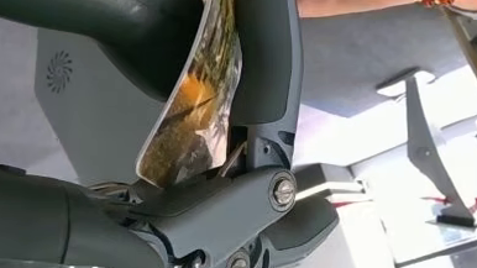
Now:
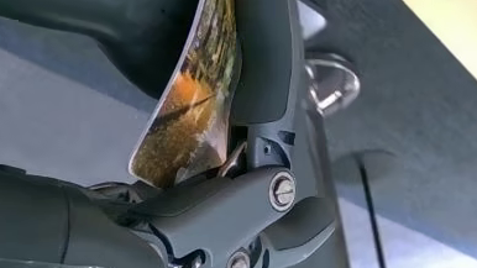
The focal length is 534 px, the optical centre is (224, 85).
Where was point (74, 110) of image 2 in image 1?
out of view
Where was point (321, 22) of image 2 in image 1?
out of view
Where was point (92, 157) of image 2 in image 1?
out of view
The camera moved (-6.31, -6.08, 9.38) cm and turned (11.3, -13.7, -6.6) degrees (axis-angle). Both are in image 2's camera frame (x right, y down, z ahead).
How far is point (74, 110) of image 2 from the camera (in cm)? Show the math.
Match in image 1: out of view, so can't triangulate
Estimated depth ≈ 176.0 cm
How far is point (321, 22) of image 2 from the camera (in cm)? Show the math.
Match in image 1: out of view, so can't triangulate
Estimated depth ≈ 145.8 cm
